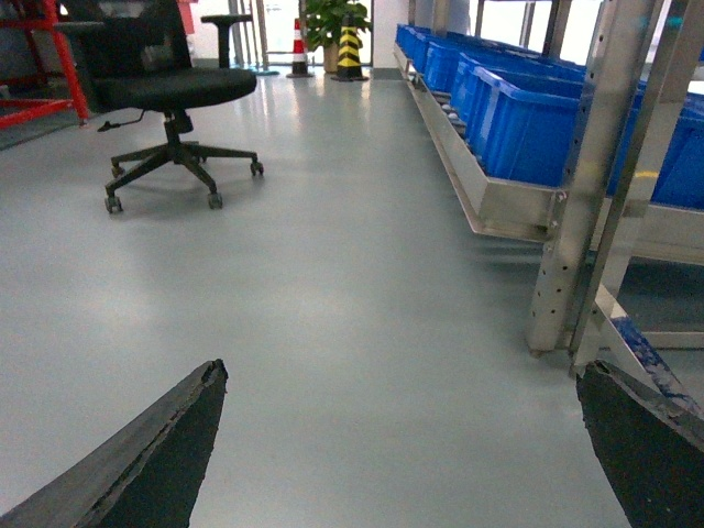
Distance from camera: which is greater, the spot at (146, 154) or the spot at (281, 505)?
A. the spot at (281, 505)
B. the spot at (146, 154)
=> B
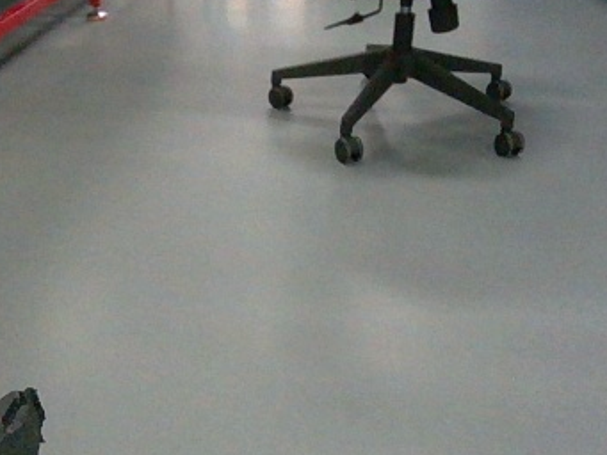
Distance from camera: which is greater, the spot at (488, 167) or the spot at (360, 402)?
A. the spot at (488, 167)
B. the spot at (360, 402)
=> A
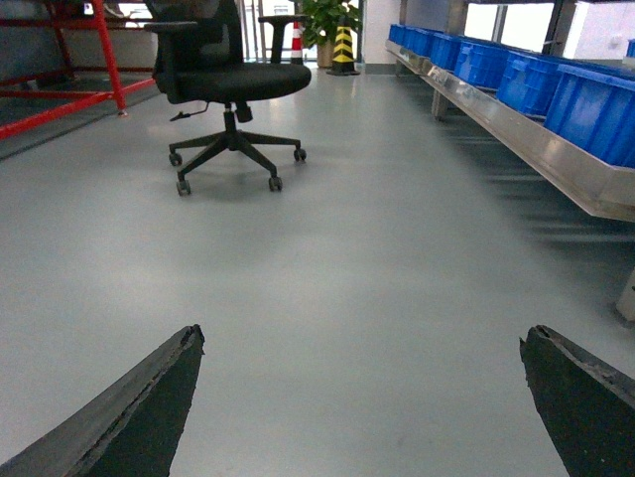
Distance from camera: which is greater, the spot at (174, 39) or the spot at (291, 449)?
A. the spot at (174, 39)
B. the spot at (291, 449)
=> A
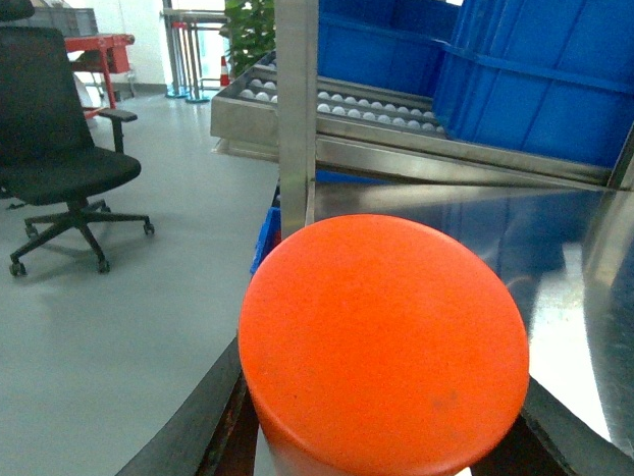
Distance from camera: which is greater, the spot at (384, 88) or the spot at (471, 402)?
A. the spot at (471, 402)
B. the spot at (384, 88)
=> B
